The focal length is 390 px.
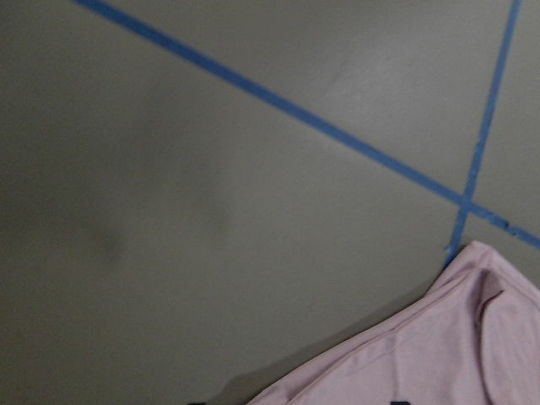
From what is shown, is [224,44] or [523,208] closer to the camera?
[224,44]

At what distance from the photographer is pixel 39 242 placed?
218 millimetres

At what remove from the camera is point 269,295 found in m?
0.25

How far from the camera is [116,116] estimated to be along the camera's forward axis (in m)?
0.23

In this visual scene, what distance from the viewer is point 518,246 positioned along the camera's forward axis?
310 millimetres

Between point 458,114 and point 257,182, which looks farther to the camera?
point 458,114

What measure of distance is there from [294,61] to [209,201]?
112 millimetres

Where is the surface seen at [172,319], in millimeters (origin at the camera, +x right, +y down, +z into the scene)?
(-58, 68, 234)

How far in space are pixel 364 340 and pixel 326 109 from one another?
0.526 ft

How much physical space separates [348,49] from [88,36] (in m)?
0.17

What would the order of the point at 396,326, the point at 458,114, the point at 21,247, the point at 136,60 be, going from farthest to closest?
the point at 458,114 → the point at 396,326 → the point at 136,60 → the point at 21,247

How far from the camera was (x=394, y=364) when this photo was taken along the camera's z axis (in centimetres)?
27.1

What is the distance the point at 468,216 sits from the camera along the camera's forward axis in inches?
11.79

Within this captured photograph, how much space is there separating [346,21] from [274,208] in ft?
0.47

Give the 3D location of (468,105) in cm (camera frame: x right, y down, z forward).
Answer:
(15.4, -7.8, 30.5)

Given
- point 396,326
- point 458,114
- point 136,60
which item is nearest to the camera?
point 136,60

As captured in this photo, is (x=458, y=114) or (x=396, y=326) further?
(x=458, y=114)

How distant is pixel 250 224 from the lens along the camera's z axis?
0.825 feet

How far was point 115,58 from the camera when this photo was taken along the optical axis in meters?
0.23

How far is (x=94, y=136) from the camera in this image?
0.23 metres

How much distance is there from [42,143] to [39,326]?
0.10 meters

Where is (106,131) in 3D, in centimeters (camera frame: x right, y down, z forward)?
(-9.6, -4.3, 23.0)

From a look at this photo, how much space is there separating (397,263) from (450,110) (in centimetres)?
12.5
